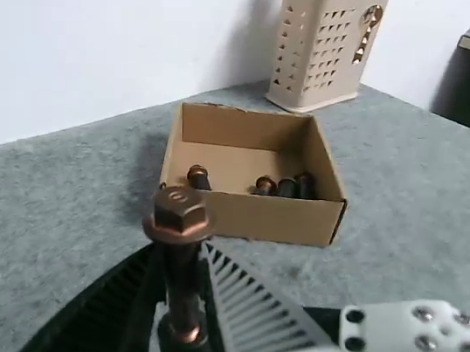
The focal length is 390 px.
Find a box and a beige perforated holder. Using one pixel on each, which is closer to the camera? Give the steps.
Box: at (248, 217), depth ≈ 32.9 cm
Beige perforated holder: at (322, 40), depth ≈ 47.2 cm
Compare the depths: 32.9 < 47.2
Closer to the camera: box
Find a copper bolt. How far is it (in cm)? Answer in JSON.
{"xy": [178, 232], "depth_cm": 11.5}
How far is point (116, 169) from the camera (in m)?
0.417
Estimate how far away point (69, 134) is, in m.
0.461
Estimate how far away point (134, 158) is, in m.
0.435
